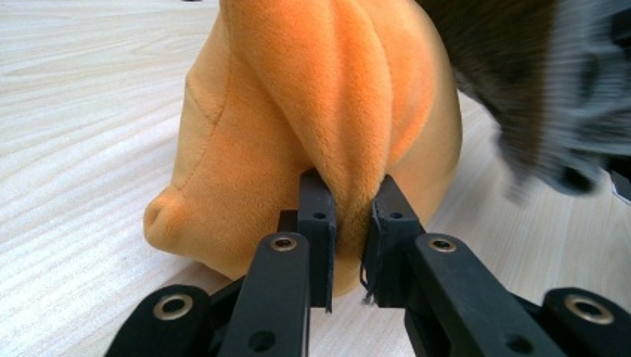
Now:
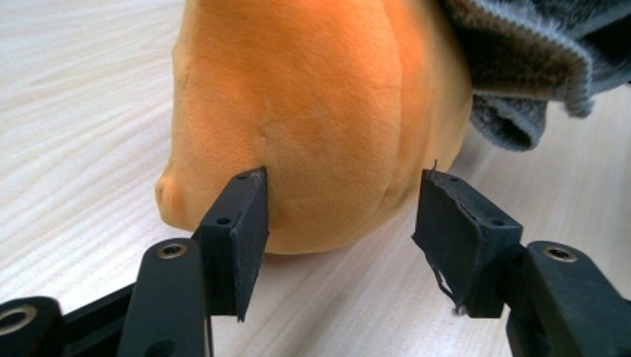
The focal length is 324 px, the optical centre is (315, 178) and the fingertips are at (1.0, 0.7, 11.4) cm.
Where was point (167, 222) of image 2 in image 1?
[152, 243]
